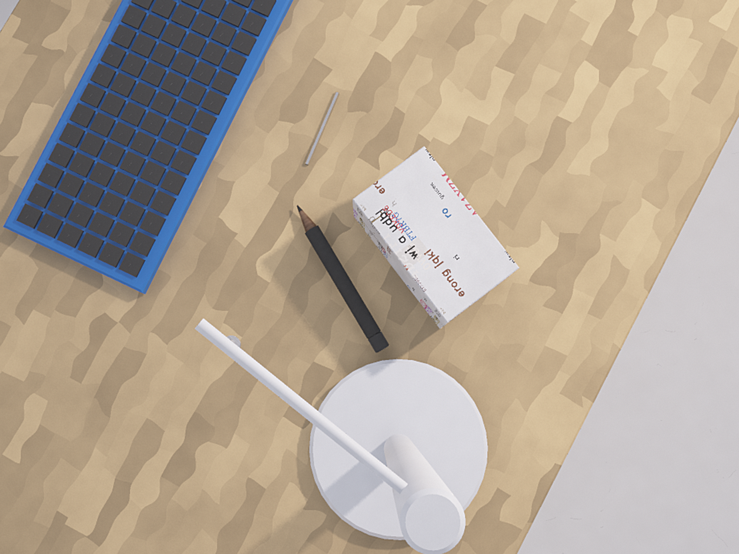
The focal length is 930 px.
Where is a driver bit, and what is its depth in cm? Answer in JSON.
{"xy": [322, 128], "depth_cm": 79.3}
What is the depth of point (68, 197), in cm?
77.6
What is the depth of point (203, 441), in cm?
76.5
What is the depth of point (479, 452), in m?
0.750
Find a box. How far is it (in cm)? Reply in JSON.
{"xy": [433, 237], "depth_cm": 71.0}
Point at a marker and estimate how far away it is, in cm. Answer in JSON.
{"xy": [343, 283], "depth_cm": 76.8}
